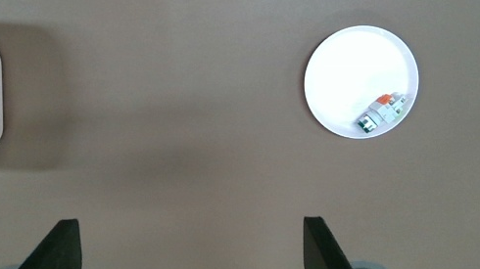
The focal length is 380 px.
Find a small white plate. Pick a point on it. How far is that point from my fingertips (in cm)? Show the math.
Where the fingertips would meet: pixel (191, 225), depth ≈ 16.4 cm
Small white plate: pixel (363, 62), depth ≈ 62.0 cm
Forward = object depth - fingertip depth = 62.0 - 16.4 = 45.6 cm
Right of the fingertips ≈ 25.2 cm
Down from the fingertips ≈ -10.2 cm
Straight-line distance = √(forward² + right² + down²) = √(45.6² + 25.2² + (-10.2)²) = 53.1 cm
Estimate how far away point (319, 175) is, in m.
0.65
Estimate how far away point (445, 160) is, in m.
0.64
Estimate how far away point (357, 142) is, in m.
0.64
